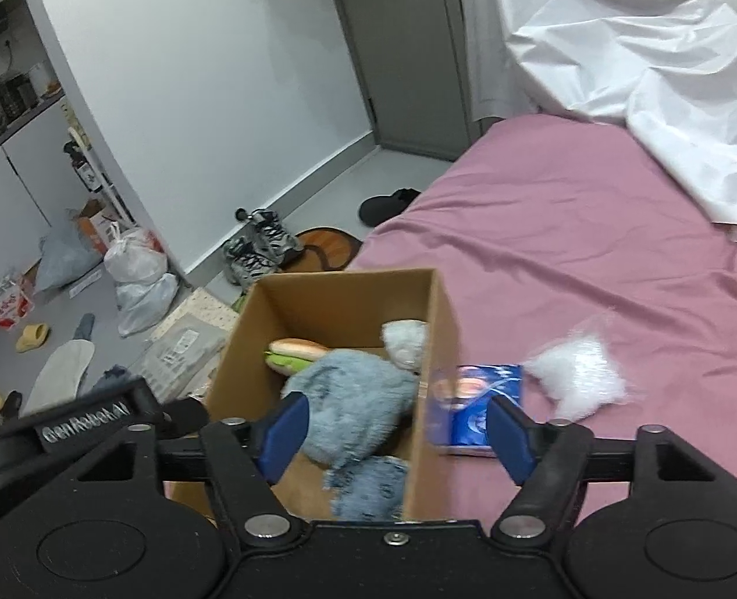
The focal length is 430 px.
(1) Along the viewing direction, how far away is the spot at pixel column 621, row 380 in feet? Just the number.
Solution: 0.9
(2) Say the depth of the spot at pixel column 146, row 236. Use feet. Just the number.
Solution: 3.8
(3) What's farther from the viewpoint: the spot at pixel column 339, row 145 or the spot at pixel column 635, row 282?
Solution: spot at pixel column 339, row 145
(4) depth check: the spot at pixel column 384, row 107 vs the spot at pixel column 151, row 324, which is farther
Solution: spot at pixel column 384, row 107
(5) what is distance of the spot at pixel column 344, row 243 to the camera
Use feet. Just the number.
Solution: 4.1
